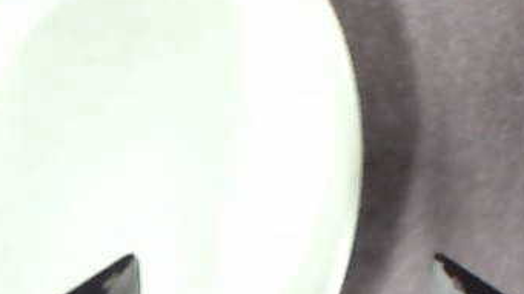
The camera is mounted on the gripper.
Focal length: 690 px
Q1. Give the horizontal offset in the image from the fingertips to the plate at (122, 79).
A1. Left 61 mm.

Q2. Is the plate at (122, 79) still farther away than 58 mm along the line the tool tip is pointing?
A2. Yes.

